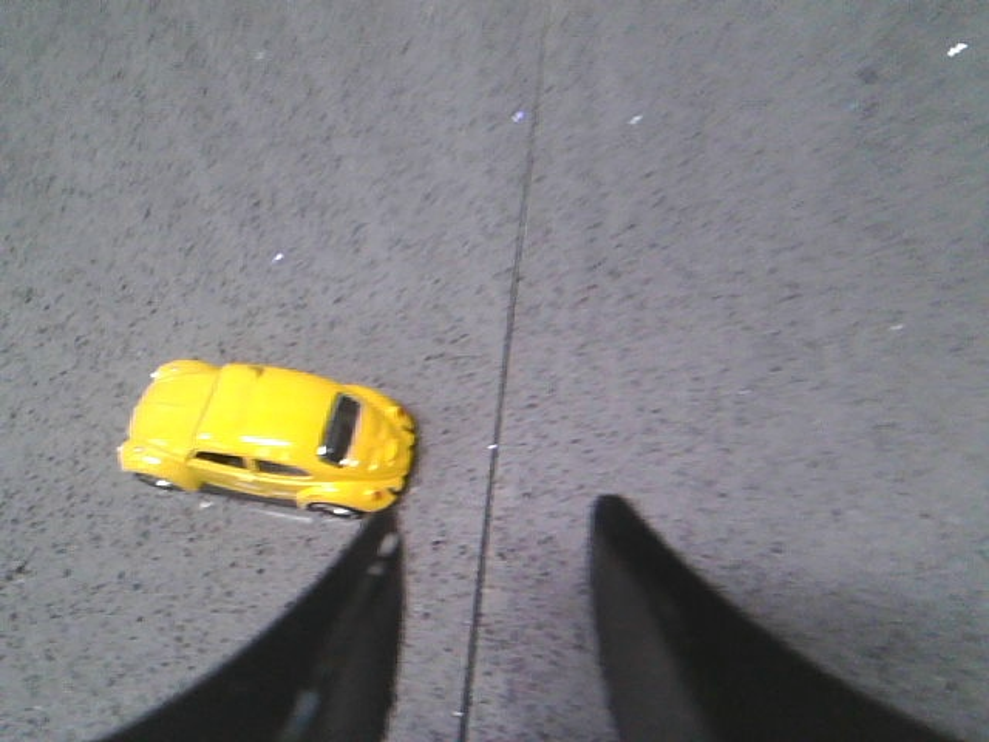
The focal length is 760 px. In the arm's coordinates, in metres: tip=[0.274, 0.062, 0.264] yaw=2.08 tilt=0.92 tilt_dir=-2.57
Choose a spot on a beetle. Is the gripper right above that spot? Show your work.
Beetle: pixel (271, 438)
Spot straight below the gripper: (552, 707)
Error right in the picture: about -0.089 m
Error up in the picture: about 0.080 m
Picture right, in the arm's axes = (cos(yaw), sin(yaw)) = (cos(2.08), sin(2.08)) = (-0.487, 0.873)
Picture up, in the arm's axes = (-sin(yaw), cos(yaw)) = (-0.873, -0.487)
Move = error right * picture right + error up * picture up = -0.089 * (-0.487, 0.873) + 0.080 * (-0.873, -0.487) = (-0.026, -0.117) m
Target = tip + move = (0.274, 0.062) + (-0.026, -0.117) = (0.248, -0.055) m
Length of the move = sqrt((-0.026)^2 + (-0.117)^2) = 0.120 m
Lined up (within 0.02 m)? 0.120 >= 0.02, so no
